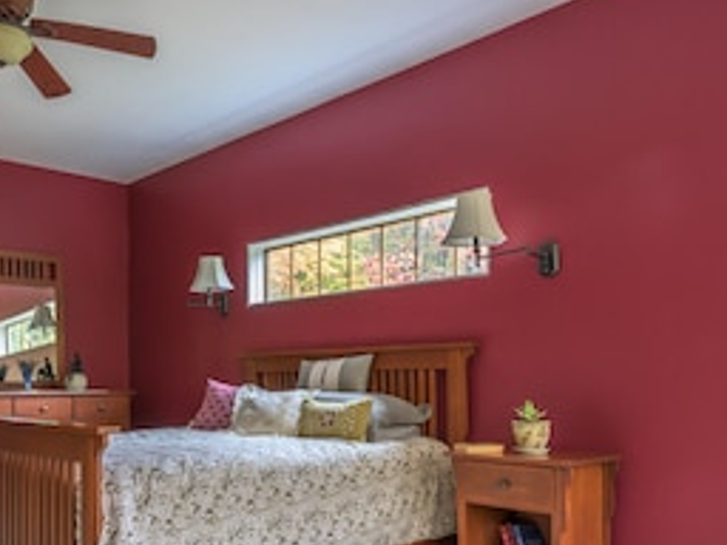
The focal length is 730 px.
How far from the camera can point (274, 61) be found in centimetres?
413

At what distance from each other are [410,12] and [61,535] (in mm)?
2814

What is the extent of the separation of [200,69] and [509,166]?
171 centimetres

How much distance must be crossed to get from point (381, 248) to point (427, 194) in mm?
457

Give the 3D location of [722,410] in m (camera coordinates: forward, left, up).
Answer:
(3.17, -1.35, -0.58)

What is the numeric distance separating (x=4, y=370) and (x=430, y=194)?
134 inches

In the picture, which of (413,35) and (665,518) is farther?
(413,35)

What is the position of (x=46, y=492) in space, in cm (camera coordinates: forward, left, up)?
(238, 115, -79)

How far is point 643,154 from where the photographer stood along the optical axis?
352 centimetres

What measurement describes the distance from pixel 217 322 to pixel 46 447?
9.53 feet

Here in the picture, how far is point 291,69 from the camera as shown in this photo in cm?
427

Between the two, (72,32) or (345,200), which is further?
(345,200)

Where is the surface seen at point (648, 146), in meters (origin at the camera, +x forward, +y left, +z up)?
(3.51, -1.13, 0.48)

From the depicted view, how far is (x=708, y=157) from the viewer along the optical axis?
11.0ft

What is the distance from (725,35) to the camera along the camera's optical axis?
3.39 metres

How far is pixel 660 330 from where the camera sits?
11.0ft

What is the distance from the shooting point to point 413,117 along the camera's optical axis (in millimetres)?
4343

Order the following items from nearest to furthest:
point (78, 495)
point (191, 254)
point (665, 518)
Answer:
point (78, 495) < point (665, 518) < point (191, 254)

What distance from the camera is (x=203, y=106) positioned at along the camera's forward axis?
4677 mm

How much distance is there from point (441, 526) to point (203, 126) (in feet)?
10.1

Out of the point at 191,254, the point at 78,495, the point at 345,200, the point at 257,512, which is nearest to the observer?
the point at 78,495

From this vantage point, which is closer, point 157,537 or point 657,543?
point 157,537

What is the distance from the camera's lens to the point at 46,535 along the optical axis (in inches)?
92.9
